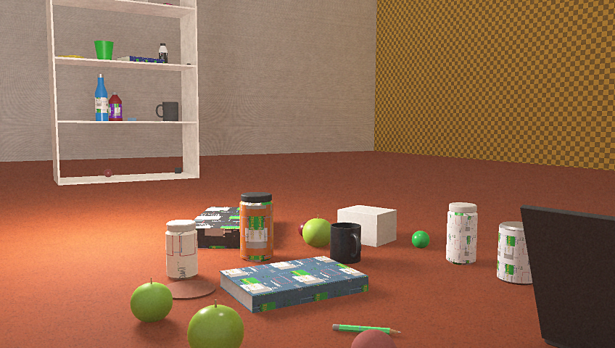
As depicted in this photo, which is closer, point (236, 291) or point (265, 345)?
point (265, 345)

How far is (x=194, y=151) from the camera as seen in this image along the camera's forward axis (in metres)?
2.79

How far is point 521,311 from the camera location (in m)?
0.83

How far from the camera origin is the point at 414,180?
2.72 m

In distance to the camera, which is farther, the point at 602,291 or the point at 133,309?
the point at 133,309

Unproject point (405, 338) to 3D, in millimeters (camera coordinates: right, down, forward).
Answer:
(140, 234, 726)

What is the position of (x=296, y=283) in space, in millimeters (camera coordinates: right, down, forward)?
(-19, 189, 883)

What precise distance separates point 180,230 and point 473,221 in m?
0.61

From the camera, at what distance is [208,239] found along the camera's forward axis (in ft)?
4.04

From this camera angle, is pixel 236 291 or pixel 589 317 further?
pixel 236 291

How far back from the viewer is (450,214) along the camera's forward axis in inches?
43.52

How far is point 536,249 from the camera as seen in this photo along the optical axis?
0.65 m

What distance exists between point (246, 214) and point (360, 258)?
27.7 centimetres

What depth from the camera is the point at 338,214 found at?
4.335 ft

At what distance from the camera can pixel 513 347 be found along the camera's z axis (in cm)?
70.0

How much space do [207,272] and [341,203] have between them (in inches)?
37.63

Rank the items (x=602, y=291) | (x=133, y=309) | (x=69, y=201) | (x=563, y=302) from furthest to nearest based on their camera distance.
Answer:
(x=69, y=201)
(x=133, y=309)
(x=563, y=302)
(x=602, y=291)

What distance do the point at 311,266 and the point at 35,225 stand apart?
3.133ft

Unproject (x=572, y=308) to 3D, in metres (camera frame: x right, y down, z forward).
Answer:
(0.339, 0.172, 0.653)

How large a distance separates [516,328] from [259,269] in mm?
453

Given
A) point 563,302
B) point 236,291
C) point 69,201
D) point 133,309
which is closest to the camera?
point 563,302

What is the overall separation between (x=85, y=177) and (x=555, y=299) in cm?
248.5

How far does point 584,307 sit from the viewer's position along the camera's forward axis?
640 mm
